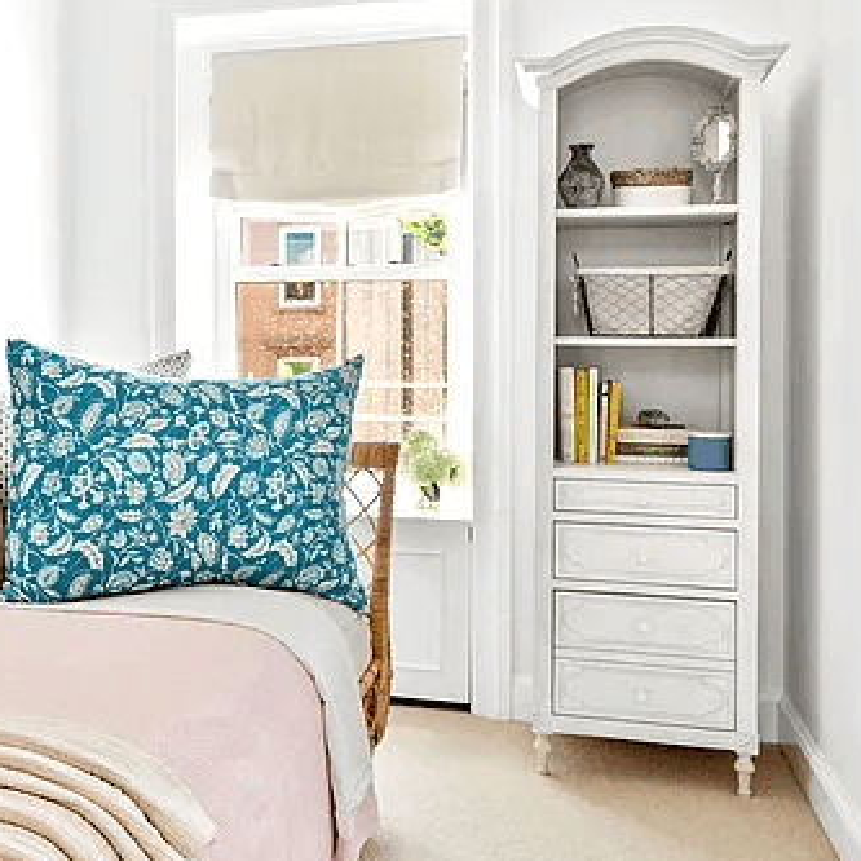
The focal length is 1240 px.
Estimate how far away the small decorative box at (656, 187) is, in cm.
321.3
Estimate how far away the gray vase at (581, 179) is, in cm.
327.0
